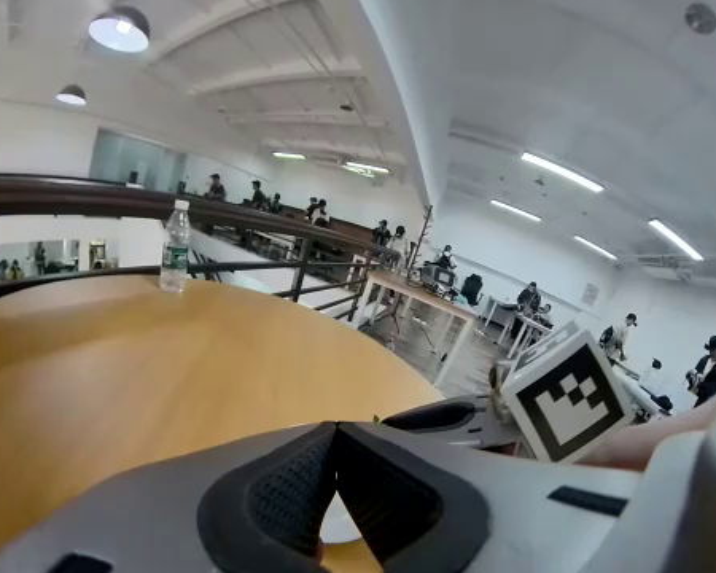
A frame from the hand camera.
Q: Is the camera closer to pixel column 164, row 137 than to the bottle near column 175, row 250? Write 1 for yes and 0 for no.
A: 0
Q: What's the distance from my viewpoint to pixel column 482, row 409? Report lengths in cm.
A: Estimated at 17.3 cm.
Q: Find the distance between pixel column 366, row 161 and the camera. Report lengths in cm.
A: 551.7 cm.
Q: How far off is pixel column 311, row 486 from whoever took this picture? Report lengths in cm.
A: 6.8 cm from the camera.
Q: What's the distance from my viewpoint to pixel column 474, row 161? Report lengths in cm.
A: Maybe 463.6 cm.
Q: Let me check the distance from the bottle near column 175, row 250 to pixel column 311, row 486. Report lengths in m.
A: They're about 0.607 m apart.
